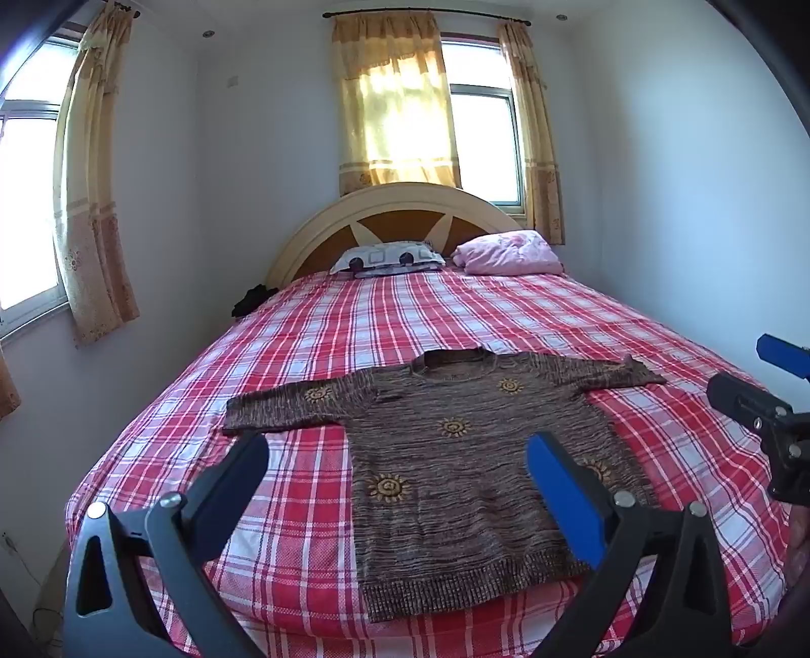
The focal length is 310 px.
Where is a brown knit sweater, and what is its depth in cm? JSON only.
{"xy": [454, 526], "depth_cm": 29.7}
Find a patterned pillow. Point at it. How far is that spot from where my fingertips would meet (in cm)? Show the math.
Where the fingertips would meet: at (395, 426), depth: about 13.1 cm
Patterned pillow: at (383, 259), depth: about 163.8 cm
Ahead = object depth - fingertip depth = 163.8 - 13.1 = 150.7 cm
Right of the fingertips: about -6.7 cm
Down from the fingertips: about -49.3 cm
Distance = sqrt(ahead^2 + right^2 + down^2) = sqrt(150.7^2 + (-6.7)^2 + (-49.3)^2) = 158.7 cm
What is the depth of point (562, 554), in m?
0.24
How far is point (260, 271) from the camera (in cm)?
200.4
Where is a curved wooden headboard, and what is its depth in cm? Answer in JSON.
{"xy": [443, 215], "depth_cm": 184.6}
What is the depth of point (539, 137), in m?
1.60
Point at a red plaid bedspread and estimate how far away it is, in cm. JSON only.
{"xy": [285, 570], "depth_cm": 25.3}
